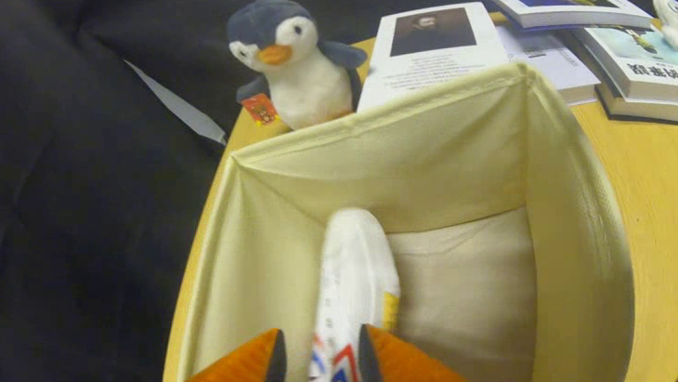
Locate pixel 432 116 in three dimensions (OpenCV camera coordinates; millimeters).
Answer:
(48, -44, 148)

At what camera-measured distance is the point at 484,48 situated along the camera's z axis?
11.02 inches

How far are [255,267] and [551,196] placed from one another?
0.605 ft

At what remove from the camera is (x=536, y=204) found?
17.5 centimetres

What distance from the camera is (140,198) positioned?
2.370ft

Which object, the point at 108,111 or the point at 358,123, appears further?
the point at 108,111

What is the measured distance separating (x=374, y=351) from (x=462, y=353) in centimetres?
13.3

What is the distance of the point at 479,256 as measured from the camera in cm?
21.8

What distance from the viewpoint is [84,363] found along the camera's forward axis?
43.4 cm

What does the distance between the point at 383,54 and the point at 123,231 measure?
2.564 feet

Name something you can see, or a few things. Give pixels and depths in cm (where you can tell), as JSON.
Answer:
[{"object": "toy penguin", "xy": [297, 67], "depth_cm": 31.4}, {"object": "storage box", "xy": [273, 239], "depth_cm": 20.4}, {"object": "tabletop", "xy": [655, 174]}]

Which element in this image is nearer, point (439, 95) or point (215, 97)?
point (439, 95)

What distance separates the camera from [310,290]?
21.6 centimetres

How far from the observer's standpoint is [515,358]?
16.4 centimetres

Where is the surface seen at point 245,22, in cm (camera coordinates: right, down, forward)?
(-9.2, -20.4, 26.2)

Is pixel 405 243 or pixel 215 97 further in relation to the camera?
pixel 215 97

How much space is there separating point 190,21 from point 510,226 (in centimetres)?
79.8

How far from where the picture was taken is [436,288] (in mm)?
225
